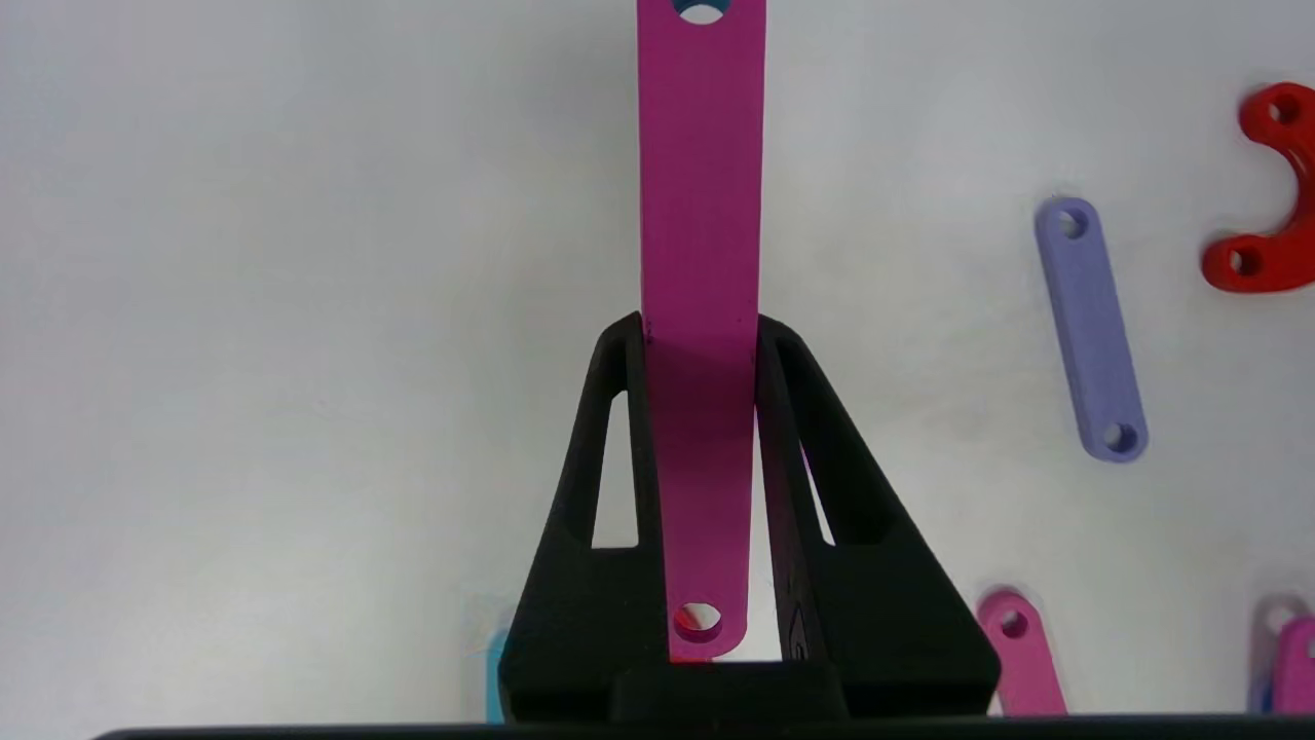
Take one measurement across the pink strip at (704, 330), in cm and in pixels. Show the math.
True span ≈ 2.0 cm
Opposite edges: (643, 330), (756, 330)
Apparent span = 756 − 643 = 113 px
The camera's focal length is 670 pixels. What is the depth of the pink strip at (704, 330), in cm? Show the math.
Depth = focal length × true span ÷ apparent span = 670 × 2.0 ÷ 113 = 11.9 cm
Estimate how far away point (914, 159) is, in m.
0.222
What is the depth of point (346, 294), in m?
0.223
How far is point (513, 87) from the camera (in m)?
0.224
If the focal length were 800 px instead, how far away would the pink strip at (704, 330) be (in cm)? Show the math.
Depth = focal length × true span ÷ apparent span = 800 × 2.0 ÷ 113 = 14.2 cm
